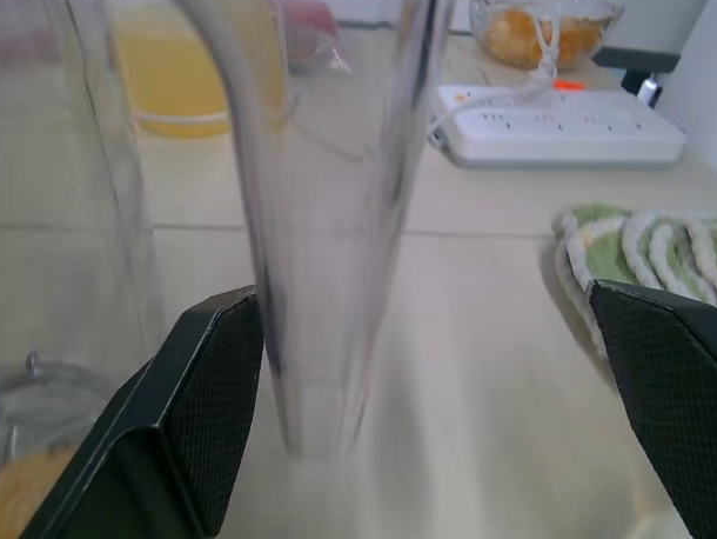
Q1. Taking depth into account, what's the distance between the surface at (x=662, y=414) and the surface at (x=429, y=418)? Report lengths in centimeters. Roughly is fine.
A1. 11 centimeters.

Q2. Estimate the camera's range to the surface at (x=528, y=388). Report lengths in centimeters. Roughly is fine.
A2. 20 centimeters.

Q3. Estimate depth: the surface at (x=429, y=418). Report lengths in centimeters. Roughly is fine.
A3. 18 centimeters.

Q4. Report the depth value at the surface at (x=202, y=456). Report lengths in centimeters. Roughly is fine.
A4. 6 centimeters.

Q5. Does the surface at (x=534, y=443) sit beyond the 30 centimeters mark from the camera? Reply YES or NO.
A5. NO.

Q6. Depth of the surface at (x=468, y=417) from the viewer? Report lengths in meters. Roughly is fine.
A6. 0.18 meters.

